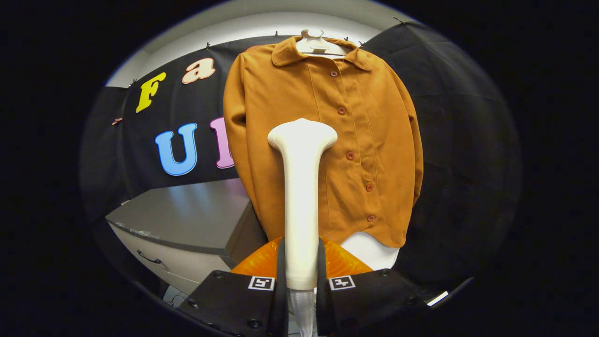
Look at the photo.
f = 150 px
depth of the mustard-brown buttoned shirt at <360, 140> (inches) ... 10.7
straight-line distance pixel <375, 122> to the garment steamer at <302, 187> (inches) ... 9.5
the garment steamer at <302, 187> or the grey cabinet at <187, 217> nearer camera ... garment steamer
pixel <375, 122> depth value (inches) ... 10.7
